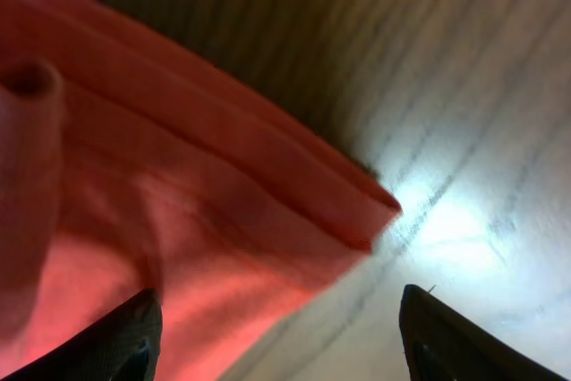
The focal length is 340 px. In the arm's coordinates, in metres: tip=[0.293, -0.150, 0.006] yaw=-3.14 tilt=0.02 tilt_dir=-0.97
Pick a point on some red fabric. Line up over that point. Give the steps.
Red fabric: at (136, 180)
Where the gripper would land: (278, 283)
Error right in the image ≈ -0.040 m
Error up in the image ≈ 0.033 m
Image right, in the arm's axes = (cos(yaw), sin(yaw)) = (cos(-3.14), sin(-3.14)) = (-1.000, -0.002)
Image up, in the arm's axes = (-sin(yaw), cos(yaw)) = (0.002, -1.000)
Move = error right · image right + error up · image up = -0.040 · (-1.000, -0.002) + 0.033 · (0.002, -1.000) = (0.040, -0.033) m
New position = tip + move = (0.293, -0.150) + (0.040, -0.033) = (0.333, -0.183) m
Length of the move = √(0.040² + (-0.033)²) = 0.052 m
Lined up already (within 0.02 m)? 0.052 ≥ 0.02, so no
